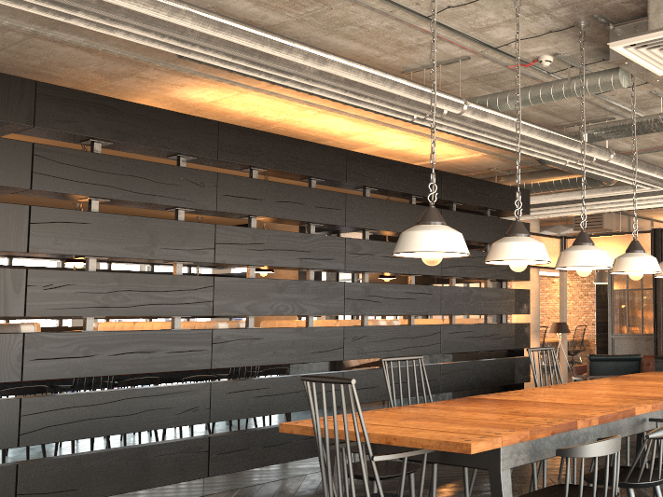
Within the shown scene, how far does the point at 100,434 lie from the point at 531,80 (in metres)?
3.84

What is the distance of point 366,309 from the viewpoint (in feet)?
23.3

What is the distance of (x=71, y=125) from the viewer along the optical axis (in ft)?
18.5

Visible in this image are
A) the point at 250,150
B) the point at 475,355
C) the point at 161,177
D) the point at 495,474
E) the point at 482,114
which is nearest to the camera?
the point at 495,474

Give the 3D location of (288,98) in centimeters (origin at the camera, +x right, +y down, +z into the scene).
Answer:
(-32, -124, 683)

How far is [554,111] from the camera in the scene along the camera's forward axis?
669 centimetres

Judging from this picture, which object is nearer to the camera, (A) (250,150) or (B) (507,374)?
(A) (250,150)

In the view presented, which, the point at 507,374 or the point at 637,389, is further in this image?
the point at 507,374

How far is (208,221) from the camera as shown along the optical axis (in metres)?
12.3

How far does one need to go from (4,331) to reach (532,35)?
3.91 m

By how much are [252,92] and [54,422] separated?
2858 millimetres

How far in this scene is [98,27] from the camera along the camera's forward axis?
4408mm

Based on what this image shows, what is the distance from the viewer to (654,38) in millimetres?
3761

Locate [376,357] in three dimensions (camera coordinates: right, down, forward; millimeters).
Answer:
(407, 979, 7152)

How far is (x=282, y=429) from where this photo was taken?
3770mm

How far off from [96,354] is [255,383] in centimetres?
120

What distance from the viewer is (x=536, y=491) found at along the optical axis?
347cm

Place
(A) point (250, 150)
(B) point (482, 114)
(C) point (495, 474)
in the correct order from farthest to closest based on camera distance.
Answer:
1. (A) point (250, 150)
2. (B) point (482, 114)
3. (C) point (495, 474)

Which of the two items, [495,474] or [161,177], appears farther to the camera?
[161,177]

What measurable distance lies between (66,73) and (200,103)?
104cm

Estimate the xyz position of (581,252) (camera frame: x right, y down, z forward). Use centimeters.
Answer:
(143, 2, 436)

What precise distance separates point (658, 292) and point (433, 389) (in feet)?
20.7

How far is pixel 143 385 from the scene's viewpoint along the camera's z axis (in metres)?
5.89
